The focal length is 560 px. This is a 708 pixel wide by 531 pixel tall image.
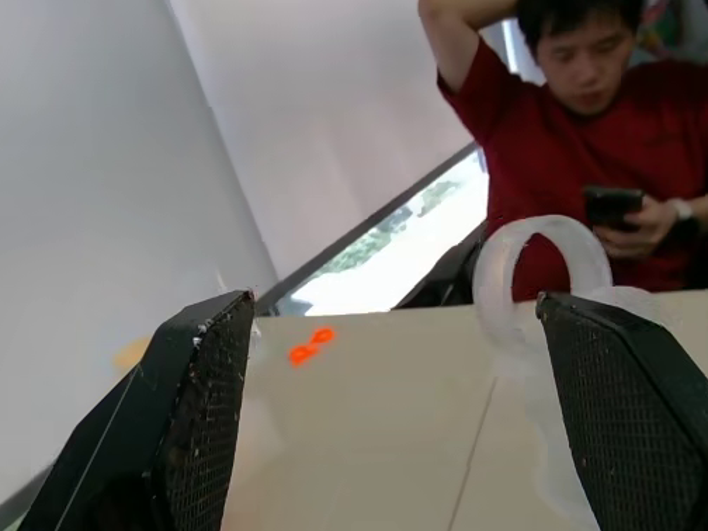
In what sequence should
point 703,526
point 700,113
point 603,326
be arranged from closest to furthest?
point 703,526 → point 603,326 → point 700,113

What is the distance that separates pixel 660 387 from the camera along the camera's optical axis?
0.068 m

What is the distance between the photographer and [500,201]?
3.314ft

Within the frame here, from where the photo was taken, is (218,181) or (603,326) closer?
(603,326)

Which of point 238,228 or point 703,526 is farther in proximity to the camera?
point 238,228

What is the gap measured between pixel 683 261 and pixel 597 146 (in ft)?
0.776

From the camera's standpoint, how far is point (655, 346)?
0.074 meters

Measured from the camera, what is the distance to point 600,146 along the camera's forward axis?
0.923 meters

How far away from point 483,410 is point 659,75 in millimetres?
777

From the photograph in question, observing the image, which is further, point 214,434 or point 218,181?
point 218,181

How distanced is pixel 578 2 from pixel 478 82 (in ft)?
0.651

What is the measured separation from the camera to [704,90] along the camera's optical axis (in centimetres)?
91.0

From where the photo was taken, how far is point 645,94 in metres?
0.918

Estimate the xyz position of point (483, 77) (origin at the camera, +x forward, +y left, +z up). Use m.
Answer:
(0.956, -0.224, 0.325)

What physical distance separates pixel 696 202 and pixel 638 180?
0.302 feet

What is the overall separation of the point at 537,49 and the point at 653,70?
229mm

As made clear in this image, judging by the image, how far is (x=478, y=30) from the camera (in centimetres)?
95.1

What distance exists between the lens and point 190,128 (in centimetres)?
90.6

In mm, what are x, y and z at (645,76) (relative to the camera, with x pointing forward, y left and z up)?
(934, -494, 321)

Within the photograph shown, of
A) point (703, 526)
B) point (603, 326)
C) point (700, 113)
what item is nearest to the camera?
point (703, 526)

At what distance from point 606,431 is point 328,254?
108.9 cm

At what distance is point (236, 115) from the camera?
0.991 m

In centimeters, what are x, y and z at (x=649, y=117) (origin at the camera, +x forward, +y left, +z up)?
(90.9, -48.7, 24.5)
